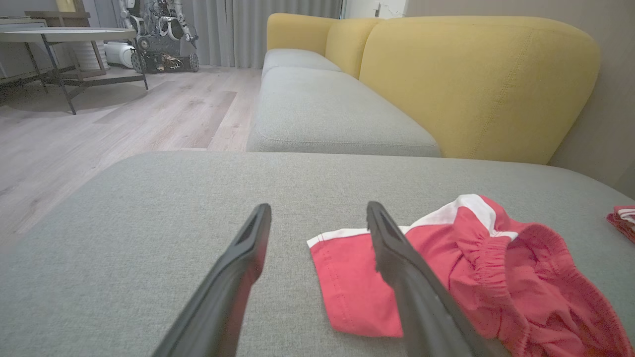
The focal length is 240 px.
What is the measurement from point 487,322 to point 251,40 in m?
3.820

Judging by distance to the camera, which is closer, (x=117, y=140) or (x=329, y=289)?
(x=329, y=289)

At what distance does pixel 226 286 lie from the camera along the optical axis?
6.6 centimetres

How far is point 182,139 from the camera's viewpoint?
4.274ft

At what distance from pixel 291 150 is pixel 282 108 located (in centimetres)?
19.7

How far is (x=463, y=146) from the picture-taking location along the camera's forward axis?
69.0 cm

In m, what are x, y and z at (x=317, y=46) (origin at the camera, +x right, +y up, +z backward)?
(0.004, 1.507, -2.545)

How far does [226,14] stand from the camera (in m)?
3.005

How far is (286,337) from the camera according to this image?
0.193 metres

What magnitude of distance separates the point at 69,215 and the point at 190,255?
18.9cm

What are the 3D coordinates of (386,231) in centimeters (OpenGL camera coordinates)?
(2.5, -1.5, -8.6)

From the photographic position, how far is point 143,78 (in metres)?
1.961

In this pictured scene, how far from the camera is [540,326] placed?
0.187 metres

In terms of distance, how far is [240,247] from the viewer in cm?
7.9

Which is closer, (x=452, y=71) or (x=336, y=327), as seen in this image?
(x=336, y=327)

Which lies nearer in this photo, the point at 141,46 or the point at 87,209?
the point at 87,209

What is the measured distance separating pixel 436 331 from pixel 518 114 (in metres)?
0.756
